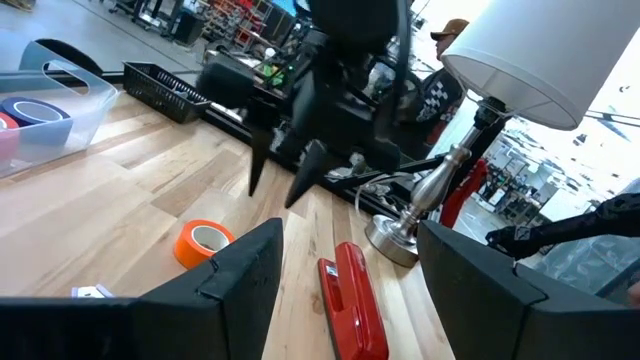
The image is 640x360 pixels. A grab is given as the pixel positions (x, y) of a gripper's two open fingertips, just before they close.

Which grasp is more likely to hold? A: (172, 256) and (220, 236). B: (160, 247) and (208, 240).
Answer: A

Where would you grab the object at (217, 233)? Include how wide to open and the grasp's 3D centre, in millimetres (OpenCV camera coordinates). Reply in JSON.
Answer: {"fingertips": [[166, 234], [231, 246]], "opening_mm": 76, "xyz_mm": [-141, 67, 374]}

